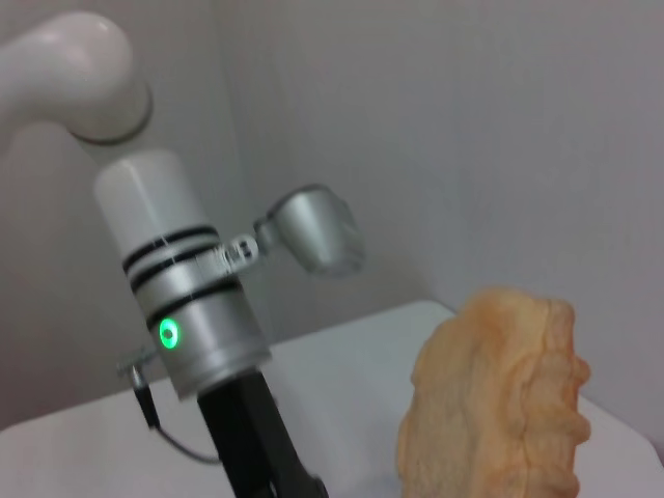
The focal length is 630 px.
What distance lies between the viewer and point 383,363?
0.735 meters

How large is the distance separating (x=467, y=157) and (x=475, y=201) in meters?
0.051

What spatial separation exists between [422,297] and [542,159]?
311mm

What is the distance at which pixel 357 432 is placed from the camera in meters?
0.623

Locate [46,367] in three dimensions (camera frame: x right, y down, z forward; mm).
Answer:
(-582, 233, 1261)

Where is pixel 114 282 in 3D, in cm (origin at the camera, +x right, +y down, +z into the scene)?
(-42.6, 6.1, 120.1)

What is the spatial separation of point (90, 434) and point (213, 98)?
0.714 m

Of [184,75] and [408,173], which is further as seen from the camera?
[184,75]

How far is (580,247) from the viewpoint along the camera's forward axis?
57.7cm

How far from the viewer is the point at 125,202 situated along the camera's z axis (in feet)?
1.075

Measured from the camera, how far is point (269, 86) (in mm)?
1056

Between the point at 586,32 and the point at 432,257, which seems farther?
the point at 432,257

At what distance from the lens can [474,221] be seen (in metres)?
0.706

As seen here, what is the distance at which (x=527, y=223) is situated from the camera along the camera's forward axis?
0.630m

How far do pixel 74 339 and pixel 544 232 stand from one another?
0.971 m

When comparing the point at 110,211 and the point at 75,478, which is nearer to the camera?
the point at 110,211

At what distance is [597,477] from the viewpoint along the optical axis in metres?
0.531

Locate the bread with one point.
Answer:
[493, 399]
